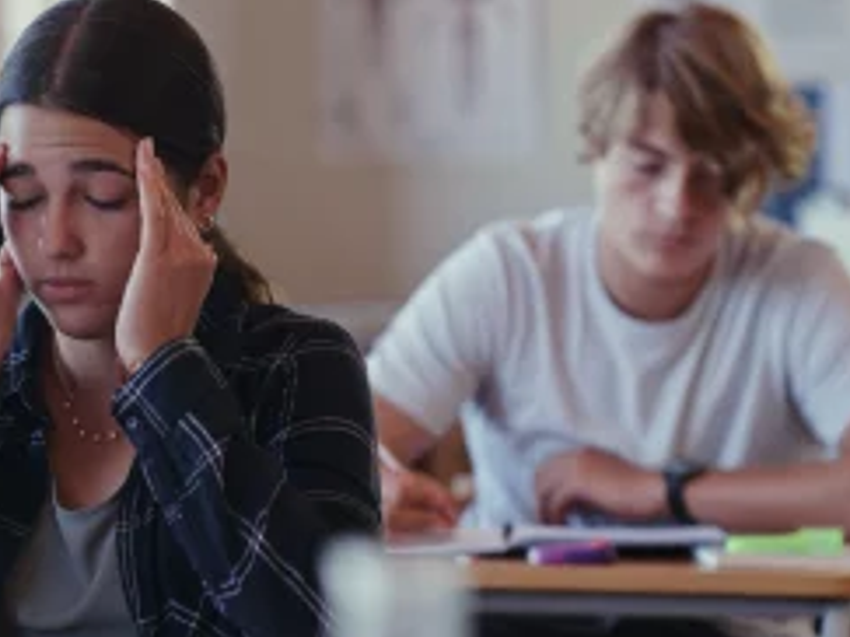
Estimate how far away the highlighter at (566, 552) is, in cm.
361.1
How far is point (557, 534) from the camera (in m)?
3.721
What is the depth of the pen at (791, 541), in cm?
367.6
